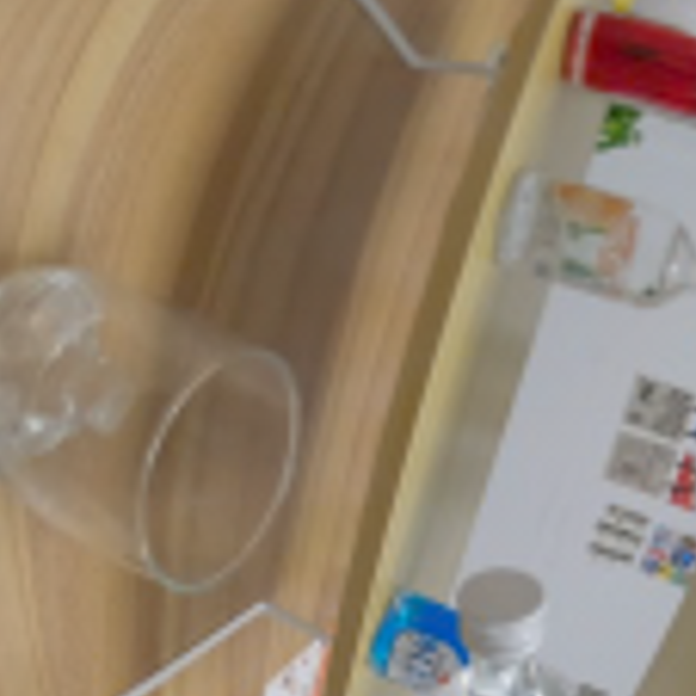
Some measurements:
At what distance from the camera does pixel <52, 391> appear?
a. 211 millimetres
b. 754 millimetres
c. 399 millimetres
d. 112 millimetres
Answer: d. 112 millimetres
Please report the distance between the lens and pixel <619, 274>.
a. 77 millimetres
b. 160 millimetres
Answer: b. 160 millimetres
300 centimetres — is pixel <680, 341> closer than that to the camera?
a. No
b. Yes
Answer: b. Yes
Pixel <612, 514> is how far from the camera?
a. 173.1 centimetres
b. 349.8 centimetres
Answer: a. 173.1 centimetres
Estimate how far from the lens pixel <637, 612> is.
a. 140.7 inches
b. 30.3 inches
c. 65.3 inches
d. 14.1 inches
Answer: c. 65.3 inches
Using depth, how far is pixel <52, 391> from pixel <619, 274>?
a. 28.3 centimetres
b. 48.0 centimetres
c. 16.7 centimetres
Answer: c. 16.7 centimetres
